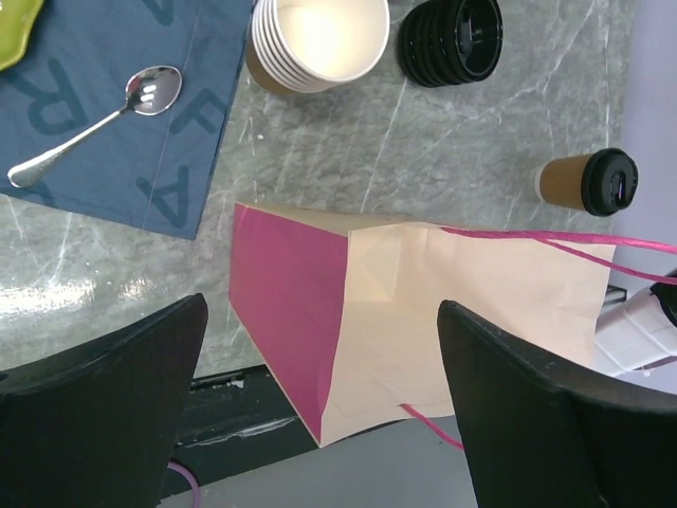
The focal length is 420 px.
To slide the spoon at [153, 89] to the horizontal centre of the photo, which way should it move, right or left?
right
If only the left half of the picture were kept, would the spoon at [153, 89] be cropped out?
no
